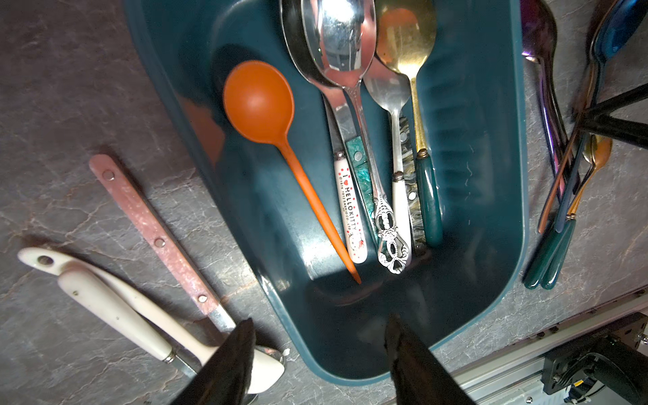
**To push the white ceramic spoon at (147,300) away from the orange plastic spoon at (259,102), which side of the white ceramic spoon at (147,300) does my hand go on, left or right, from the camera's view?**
right

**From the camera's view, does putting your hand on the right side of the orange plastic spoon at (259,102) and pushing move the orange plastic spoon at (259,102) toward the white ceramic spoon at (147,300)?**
yes

